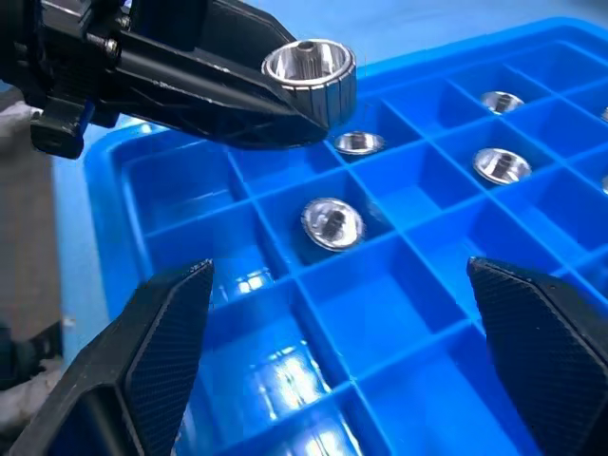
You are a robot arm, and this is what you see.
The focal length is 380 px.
the spot at 351,226 z distance from camera:
19.2 centimetres
viewer distance to the spot at 427,218:
18.1 centimetres
camera range to the spot at 194,160:
21.3 centimetres
the spot at 404,423 compared to the spot at 182,125, nearer:
The spot at 182,125
depth of the spot at 342,149:
22.6 centimetres
the spot at 361,134 z-depth:
23.4 centimetres
dist the spot at 194,160 to the spot at 361,134:
10.3 centimetres
